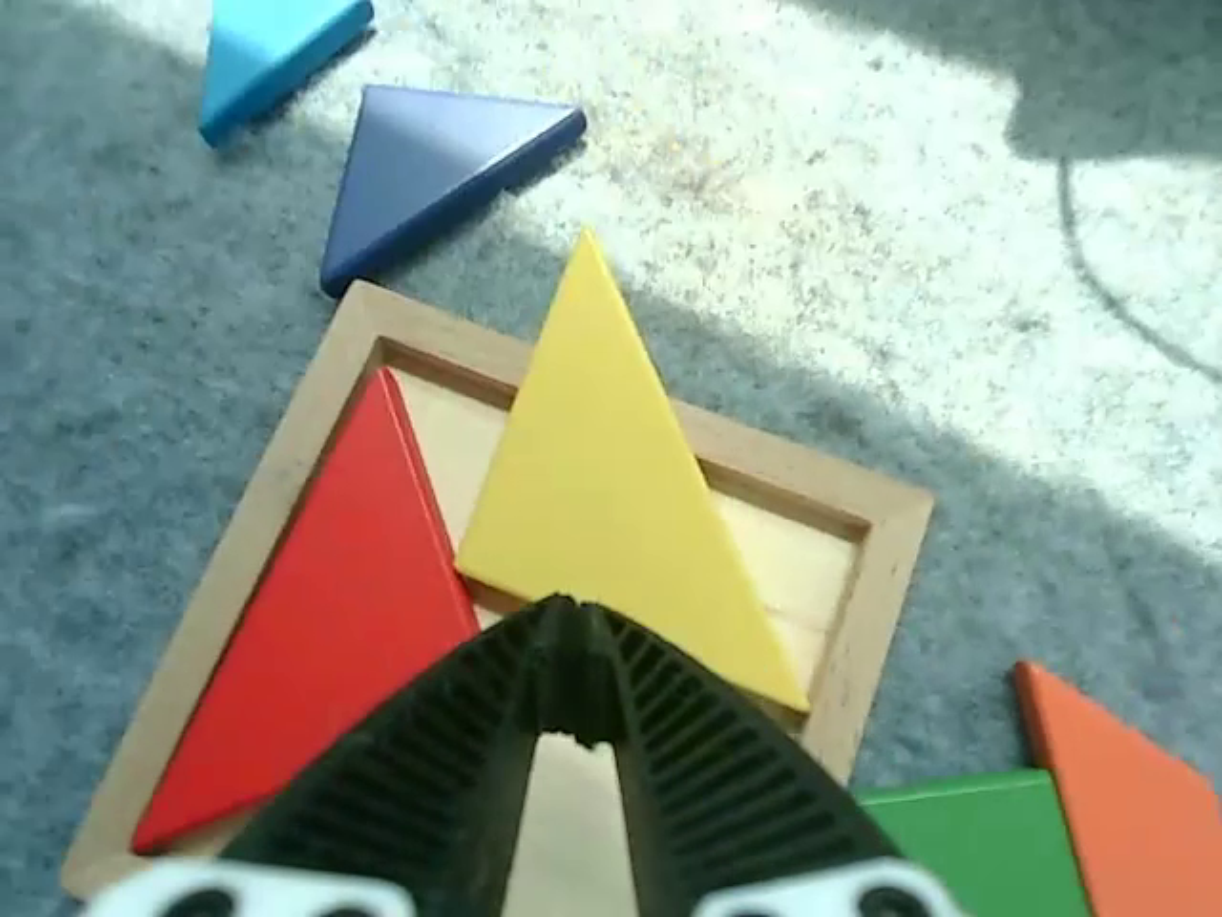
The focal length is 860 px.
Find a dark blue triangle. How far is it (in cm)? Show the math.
Pixel: (430, 172)
Endpoints: (379, 85), (465, 220)
Apparent span = sqrt((465 - 379)**2 + (220 - 85)**2) = 160 px
Real span ~ 3.5 cm
Distance from the camera = focal length * real span / apparent span = 860 * 3.5 / 160 = 18.8 cm
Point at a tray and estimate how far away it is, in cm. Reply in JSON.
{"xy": [869, 612], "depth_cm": 15.7}
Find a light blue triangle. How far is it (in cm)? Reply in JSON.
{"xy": [270, 46], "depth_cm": 18.7}
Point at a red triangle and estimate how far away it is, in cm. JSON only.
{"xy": [316, 652], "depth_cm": 15.6}
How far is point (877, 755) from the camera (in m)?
0.16
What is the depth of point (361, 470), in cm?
16.6
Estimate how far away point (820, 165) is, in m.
0.19
